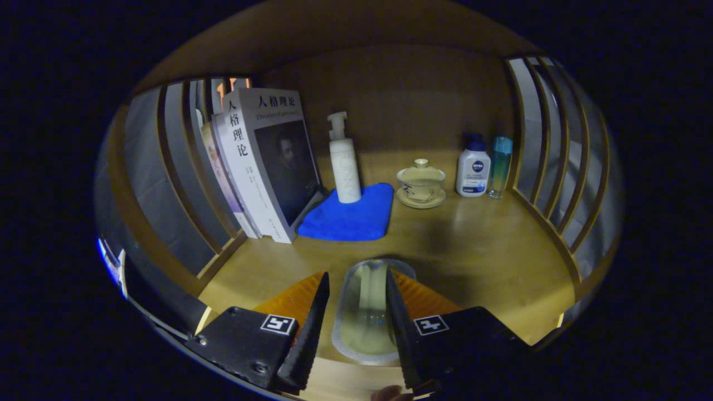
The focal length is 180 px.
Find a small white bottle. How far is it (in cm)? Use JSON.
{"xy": [474, 159], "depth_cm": 25.3}
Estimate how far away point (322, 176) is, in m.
0.371
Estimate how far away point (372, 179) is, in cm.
35.6
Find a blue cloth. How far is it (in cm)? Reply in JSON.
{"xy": [340, 221], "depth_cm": 25.2}
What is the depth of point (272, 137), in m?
0.220
